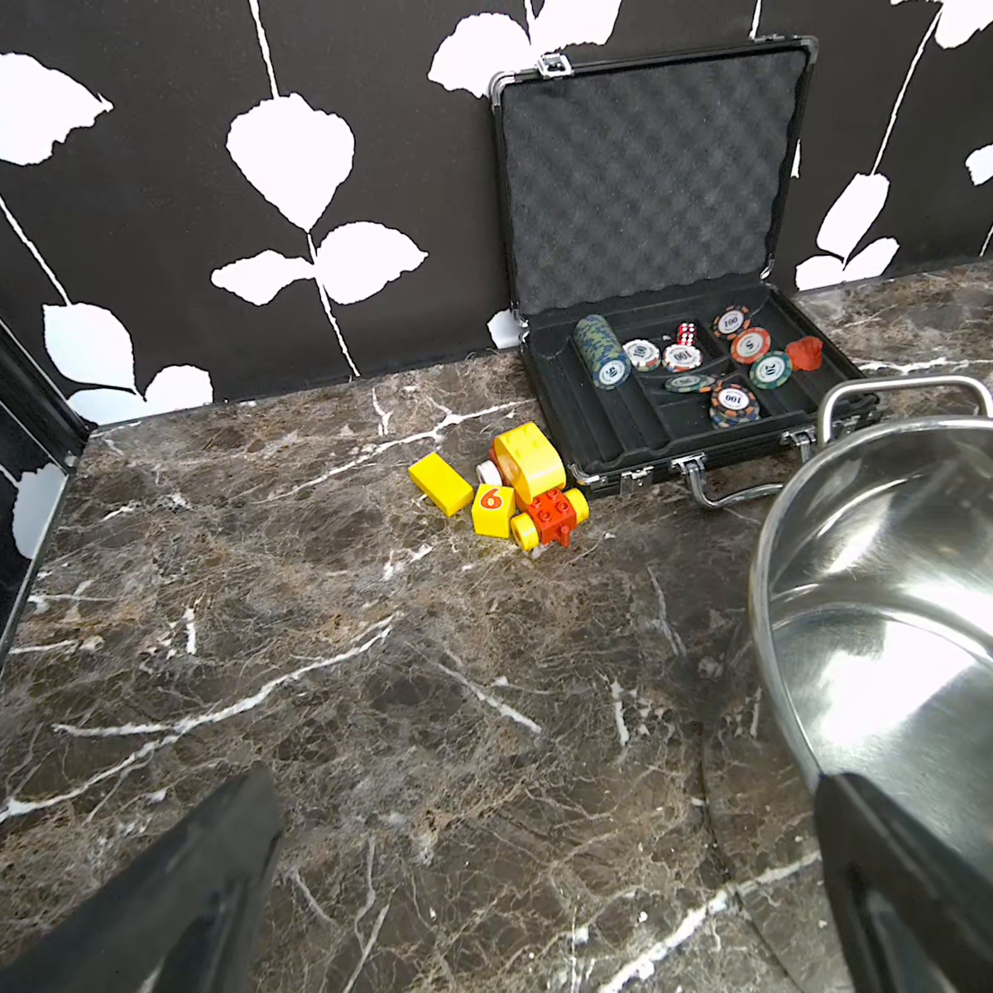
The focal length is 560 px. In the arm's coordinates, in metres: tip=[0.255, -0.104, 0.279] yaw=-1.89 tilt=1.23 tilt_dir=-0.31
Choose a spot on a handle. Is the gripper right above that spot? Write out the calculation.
Handle: at (851, 387)
Spot straight below the gripper: (558, 963)
Error right in the picture ≈ 0.167 m
Error up in the picture ≈ 0.217 m
Picture right, in the arm's axes = (cos(yaw), sin(yaw)) = (cos(-1.89), sin(-1.89)) = (-0.314, -0.949)
Picture up, in the arm's axes = (-sin(yaw), cos(yaw)) = (0.949, -0.314)
Move = error right · picture right + error up · picture up = 0.167 · (-0.314, -0.949) + 0.217 · (0.949, -0.314) = (0.153, -0.227) m
New position = tip + move = (0.255, -0.104) + (0.153, -0.227) = (0.408, -0.331) m
Distance to move = √(0.153² + (-0.227)²) = 0.274 m
Lined up (within 0.02 m)? 0.274 ≥ 0.02, so no
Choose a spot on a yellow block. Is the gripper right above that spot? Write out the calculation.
Yellow block: at (433, 473)
Spot straight below the gripper: (558, 963)
Error right in the picture ≈ -0.105 m
Error up in the picture ≈ 0.313 m
Picture right, in the arm's axes = (cos(yaw), sin(yaw)) = (cos(-1.89), sin(-1.89)) = (-0.314, -0.949)
Picture up, in the arm's axes = (-sin(yaw), cos(yaw)) = (0.949, -0.314)
Move = error right · picture right + error up · picture up = -0.105 · (-0.314, -0.949) + 0.313 · (0.949, -0.314) = (0.330, 0.001) m
New position = tip + move = (0.255, -0.104) + (0.330, 0.001) = (0.585, -0.103) m
Distance to move = √(0.330² + 0.001²) = 0.330 m
Lined up (within 0.02 m)? 0.330 ≥ 0.02, so no
